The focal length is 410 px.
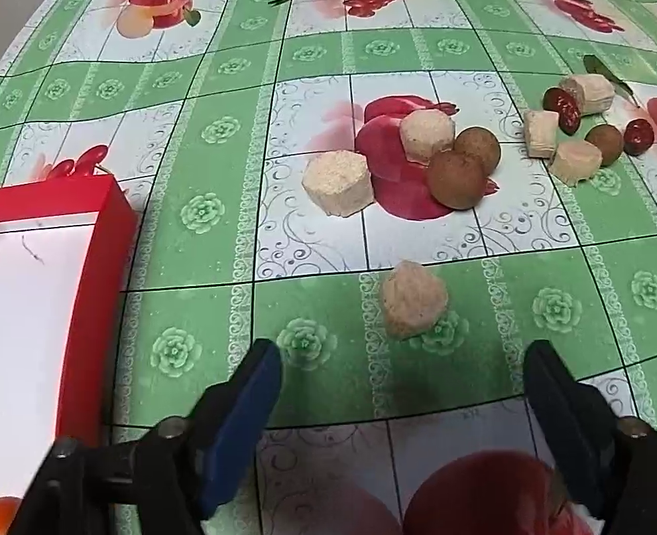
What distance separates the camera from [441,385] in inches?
5.28

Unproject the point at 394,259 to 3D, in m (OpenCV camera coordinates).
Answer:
(0.026, -0.003, 0.161)

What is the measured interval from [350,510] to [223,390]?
0.062m

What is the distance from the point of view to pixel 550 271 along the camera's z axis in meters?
0.151

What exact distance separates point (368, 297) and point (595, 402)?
0.094 m

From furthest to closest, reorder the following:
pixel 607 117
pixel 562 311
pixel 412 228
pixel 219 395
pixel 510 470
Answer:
pixel 607 117 > pixel 412 228 > pixel 562 311 > pixel 510 470 > pixel 219 395

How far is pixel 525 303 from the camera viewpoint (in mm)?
145

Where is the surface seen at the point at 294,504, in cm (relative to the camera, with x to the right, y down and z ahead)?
(-1.4, 7.8, 11.9)

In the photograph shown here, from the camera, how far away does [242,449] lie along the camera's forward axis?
86 mm

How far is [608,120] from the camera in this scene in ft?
0.643

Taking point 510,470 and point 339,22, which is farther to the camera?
point 339,22

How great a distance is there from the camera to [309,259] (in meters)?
0.164

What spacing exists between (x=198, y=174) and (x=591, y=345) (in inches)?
7.68

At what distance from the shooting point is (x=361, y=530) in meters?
0.113

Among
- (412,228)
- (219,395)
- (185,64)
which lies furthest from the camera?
(185,64)

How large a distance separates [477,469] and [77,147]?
0.280 m

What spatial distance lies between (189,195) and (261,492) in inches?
5.34

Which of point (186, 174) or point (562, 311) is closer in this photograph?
point (562, 311)

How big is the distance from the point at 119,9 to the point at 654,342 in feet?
1.427

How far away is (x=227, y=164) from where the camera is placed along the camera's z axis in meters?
0.198

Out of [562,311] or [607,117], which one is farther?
[607,117]

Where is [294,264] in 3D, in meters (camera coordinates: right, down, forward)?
(-0.014, -0.001, 0.164)

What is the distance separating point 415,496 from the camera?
11.6 centimetres
